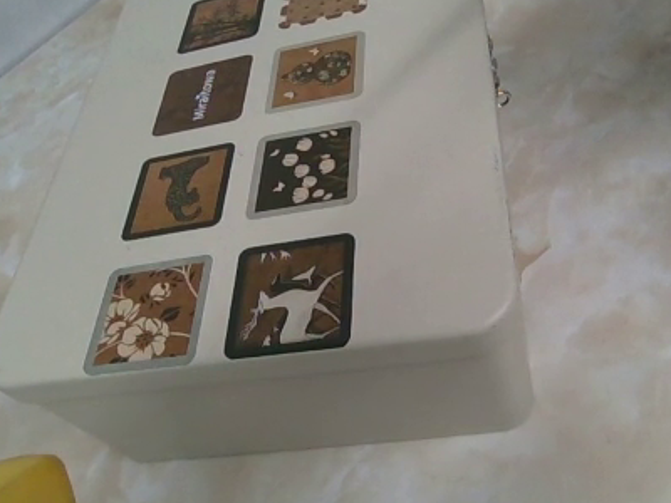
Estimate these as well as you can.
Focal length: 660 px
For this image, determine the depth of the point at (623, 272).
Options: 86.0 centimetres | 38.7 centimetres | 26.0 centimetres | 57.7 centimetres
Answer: 26.0 centimetres
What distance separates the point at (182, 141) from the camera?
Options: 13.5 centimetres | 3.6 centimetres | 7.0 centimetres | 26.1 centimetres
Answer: 26.1 centimetres
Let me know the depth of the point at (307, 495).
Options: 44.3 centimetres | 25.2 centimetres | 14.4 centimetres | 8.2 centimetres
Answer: 25.2 centimetres
